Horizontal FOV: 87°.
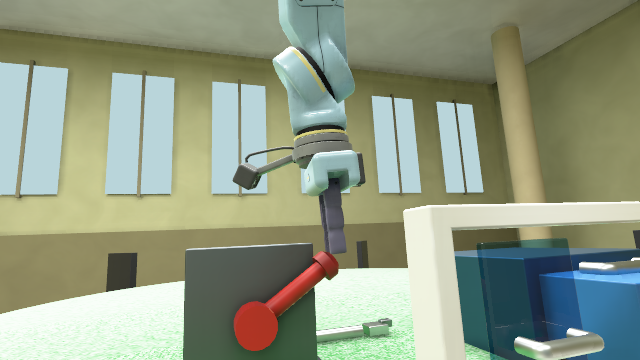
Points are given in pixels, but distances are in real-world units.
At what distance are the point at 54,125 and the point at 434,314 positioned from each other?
152.27 inches

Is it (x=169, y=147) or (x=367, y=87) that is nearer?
(x=169, y=147)

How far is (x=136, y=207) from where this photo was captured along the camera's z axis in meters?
3.20

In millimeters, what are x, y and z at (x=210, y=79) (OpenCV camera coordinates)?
(-1171, -1075, 3635)

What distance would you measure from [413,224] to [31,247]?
367.3cm

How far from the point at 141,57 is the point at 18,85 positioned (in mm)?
1063

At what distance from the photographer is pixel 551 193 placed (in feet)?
13.00

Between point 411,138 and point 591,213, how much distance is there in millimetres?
4134

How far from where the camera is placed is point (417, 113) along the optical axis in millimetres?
4355

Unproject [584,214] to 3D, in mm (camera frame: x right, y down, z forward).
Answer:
(182, 24, 233)

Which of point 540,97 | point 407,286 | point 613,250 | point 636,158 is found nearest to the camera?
point 613,250

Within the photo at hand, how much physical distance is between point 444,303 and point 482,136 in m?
4.95

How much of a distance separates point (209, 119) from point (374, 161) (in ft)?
6.28

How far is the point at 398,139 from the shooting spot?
416.4cm

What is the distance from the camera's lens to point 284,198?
3641mm

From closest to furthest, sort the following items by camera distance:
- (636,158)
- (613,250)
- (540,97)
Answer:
(613,250) → (636,158) → (540,97)

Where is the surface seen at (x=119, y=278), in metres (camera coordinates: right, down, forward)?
(-1.205, 0.592, 2.043)

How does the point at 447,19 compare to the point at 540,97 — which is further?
the point at 540,97

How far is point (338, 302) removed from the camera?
33.81 inches

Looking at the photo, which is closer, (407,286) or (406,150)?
(407,286)

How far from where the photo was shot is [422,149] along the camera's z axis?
4278mm

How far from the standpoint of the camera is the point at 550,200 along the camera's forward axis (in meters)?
3.97

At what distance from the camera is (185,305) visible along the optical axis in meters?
0.35
